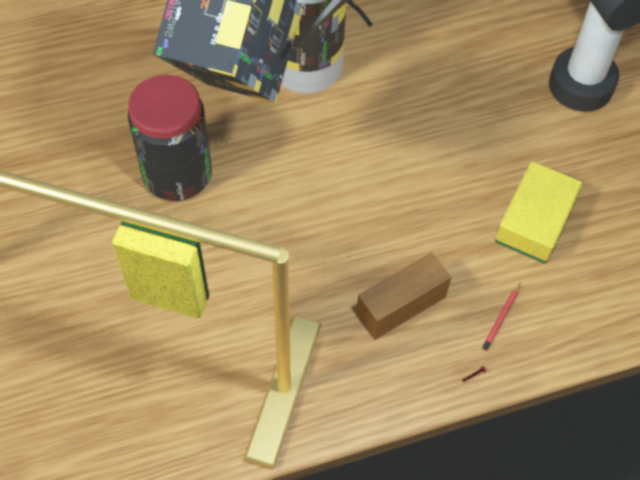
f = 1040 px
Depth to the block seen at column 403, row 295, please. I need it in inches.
41.7 in
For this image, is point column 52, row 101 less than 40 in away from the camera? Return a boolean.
false
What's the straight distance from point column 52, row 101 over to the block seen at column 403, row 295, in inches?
19.2 in
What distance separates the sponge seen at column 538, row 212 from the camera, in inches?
44.1 in
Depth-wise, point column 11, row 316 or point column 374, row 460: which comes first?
point column 11, row 316
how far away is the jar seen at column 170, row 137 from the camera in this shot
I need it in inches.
41.6 in
